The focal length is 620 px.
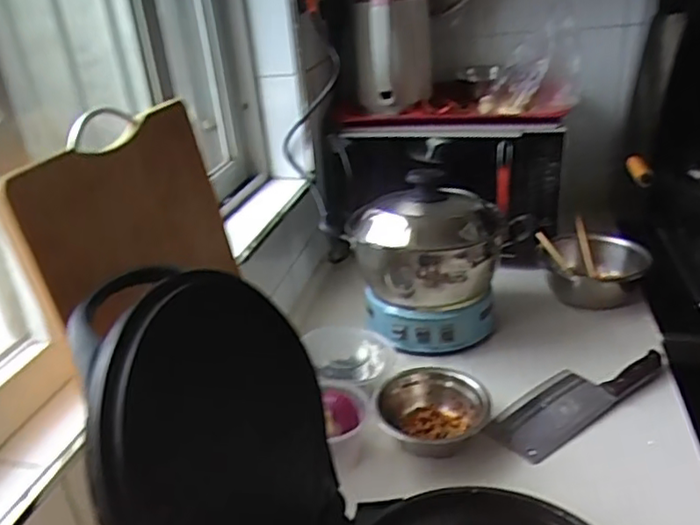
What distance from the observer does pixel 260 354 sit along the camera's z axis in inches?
23.60

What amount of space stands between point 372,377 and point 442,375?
9.7 centimetres

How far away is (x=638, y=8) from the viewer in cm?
138.6

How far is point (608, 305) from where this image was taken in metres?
1.087

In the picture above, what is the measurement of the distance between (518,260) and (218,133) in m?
0.626

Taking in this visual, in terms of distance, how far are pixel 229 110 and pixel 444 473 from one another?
29.99 inches

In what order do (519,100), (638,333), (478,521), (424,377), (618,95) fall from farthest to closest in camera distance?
(618,95) → (519,100) → (638,333) → (424,377) → (478,521)

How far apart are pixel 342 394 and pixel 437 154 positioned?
0.665 meters

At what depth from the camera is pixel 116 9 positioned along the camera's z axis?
1.126 metres

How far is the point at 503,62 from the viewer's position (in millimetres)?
1267

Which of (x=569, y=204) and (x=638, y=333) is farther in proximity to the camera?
(x=569, y=204)

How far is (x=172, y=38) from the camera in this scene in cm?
111.7

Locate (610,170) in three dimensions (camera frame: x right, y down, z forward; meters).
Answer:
(0.631, -0.222, 1.520)

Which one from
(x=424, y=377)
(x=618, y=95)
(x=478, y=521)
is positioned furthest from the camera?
(x=618, y=95)

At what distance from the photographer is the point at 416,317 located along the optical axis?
97.3cm

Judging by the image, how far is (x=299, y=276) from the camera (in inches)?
50.25

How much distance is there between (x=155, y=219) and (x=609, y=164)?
1198mm

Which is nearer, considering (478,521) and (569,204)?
(478,521)

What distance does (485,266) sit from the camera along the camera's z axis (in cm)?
101.2

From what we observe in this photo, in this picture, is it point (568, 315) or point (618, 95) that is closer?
point (568, 315)

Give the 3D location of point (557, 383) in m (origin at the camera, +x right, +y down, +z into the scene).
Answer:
(0.297, 0.173, 0.898)

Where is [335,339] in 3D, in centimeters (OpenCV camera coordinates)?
(-2.3, 11.6, 93.9)

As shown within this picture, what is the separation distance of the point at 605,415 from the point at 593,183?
82.1 cm
